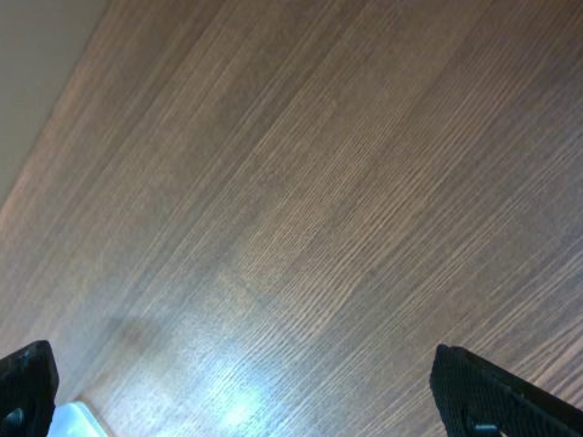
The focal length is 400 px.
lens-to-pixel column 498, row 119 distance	28 cm.
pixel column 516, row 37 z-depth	28 cm.
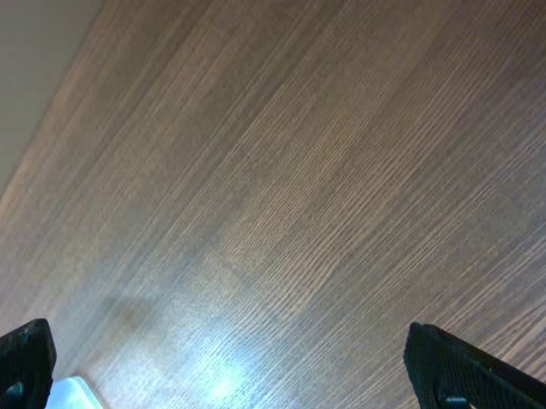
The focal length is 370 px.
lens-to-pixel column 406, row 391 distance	28 cm.
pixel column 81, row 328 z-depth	39 cm.
